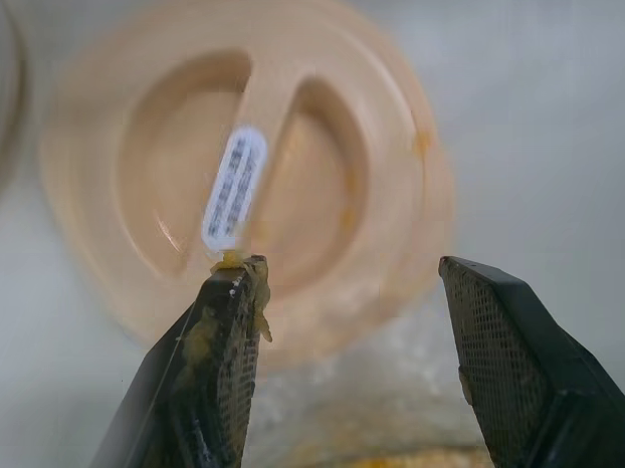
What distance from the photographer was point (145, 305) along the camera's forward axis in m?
0.122

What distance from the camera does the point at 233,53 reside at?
119 mm

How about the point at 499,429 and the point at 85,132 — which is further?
the point at 85,132

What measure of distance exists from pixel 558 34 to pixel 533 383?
0.122 m

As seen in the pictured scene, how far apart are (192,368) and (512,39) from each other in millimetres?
139

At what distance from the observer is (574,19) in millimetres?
130

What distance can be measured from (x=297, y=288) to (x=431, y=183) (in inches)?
2.21

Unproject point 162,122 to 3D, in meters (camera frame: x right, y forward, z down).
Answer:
(-0.049, 0.127, -0.036)

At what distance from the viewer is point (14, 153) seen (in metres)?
0.141

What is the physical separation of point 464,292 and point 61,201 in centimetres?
12.9

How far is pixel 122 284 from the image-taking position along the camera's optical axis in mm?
125

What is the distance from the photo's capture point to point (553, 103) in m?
0.132

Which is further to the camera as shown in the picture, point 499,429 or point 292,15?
point 292,15

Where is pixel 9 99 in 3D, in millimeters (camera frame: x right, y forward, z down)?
(-107, 139, -47)

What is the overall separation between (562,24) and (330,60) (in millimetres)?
80

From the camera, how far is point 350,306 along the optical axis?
0.131 meters

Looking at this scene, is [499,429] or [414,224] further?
[414,224]

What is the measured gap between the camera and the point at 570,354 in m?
0.062

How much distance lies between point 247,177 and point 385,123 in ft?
0.154

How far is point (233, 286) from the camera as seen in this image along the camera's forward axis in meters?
0.078

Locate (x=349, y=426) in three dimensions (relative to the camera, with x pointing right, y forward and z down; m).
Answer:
(0.013, 0.137, 0.067)
